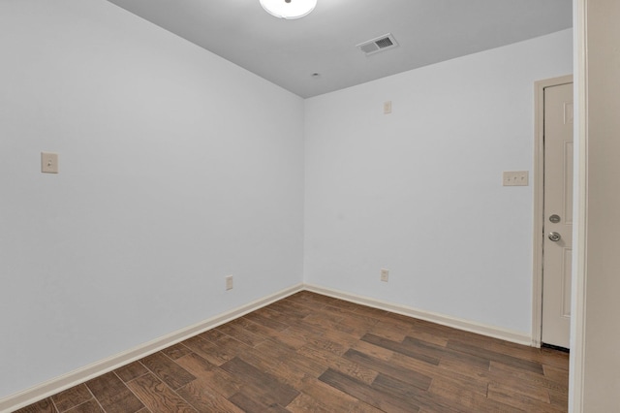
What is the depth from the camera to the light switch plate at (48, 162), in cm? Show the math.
Opposite edges: (49, 152), (49, 173)
Actual size across the line of sight ≈ 12.2 cm
Size in the image = 173 − 152 = 21 px
Focal length ≈ 270 px
Distance from the camera = focal length × actual size / size in the image = 270 × 12.2 / 21 = 156.9 cm
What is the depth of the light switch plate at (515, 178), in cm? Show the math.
Opposite edges: (502, 178), (528, 178)
Actual size across the line of sight ≈ 21.5 cm
Size in the image = 528 − 502 = 26 px
Distance from the camera = focal length × actual size / size in the image = 270 × 21.5 / 26 = 223.3 cm
